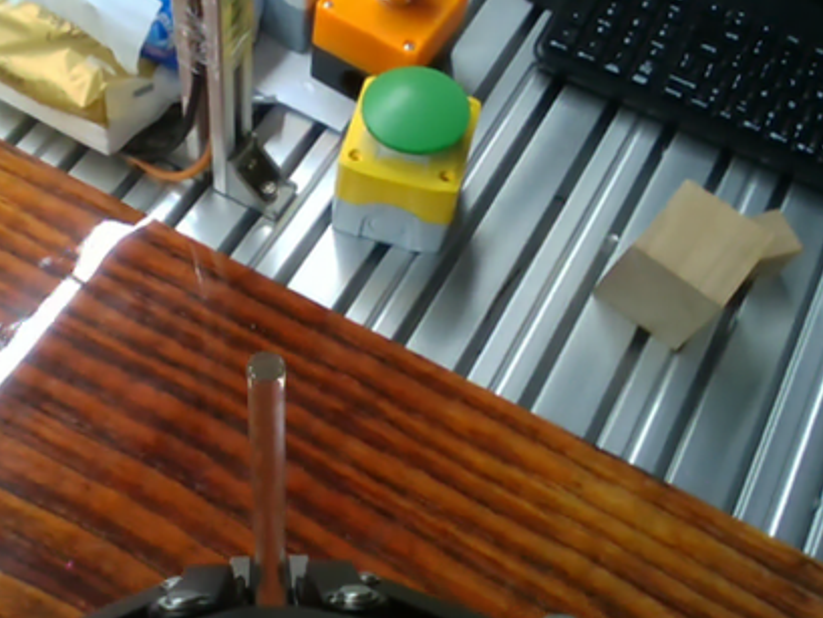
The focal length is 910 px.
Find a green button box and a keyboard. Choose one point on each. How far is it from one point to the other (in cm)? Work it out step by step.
Green button box: pixel (411, 147), depth ≈ 49.3 cm
Keyboard: pixel (763, 59), depth ≈ 62.0 cm
Difference in the image plane ≈ 26.9 cm
Depth difference = 62.0 - 49.3 = 12.7 cm
Total distance = √(difference in the image plane² + depth difference²) = √(26.9² + 12.7²) = 29.7 cm
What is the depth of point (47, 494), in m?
0.479
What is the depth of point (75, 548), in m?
0.467
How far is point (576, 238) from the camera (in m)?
0.571
